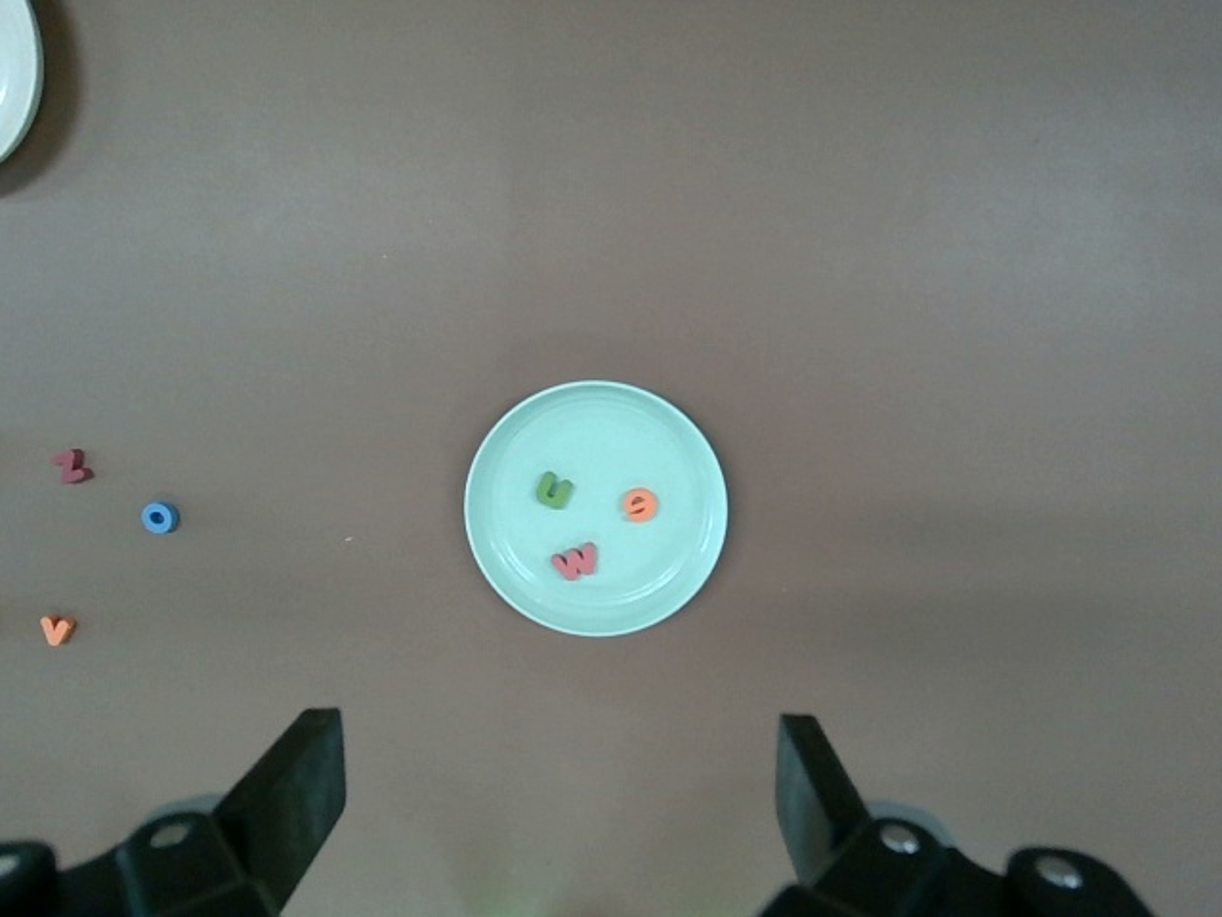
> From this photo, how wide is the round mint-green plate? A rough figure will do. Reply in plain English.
8 inches
